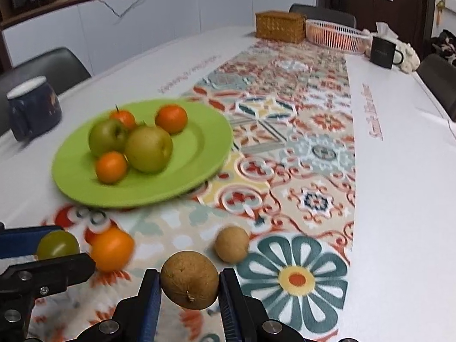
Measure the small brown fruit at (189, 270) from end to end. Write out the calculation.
Real size: about 2.6 cm
Edge pixels: (188, 309), (190, 250)
Apparent size = sqrt((190 - 188)^2 + (309 - 250)^2) = 59 px
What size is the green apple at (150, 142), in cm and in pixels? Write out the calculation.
Real size: about 4.8 cm
Edge pixels: (141, 171), (156, 126)
Apparent size = sqrt((156 - 141)^2 + (171 - 126)^2) = 47 px
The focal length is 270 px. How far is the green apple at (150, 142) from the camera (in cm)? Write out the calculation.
Distance from the camera = focal length * real size / apparent size = 270 * 4.8 / 47 = 27.6 cm
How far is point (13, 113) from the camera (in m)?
0.330
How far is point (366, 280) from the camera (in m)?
0.178
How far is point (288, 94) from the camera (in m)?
0.420
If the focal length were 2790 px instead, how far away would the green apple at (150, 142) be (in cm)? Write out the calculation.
Distance from the camera = focal length * real size / apparent size = 2790 * 4.8 / 47 = 284.9 cm
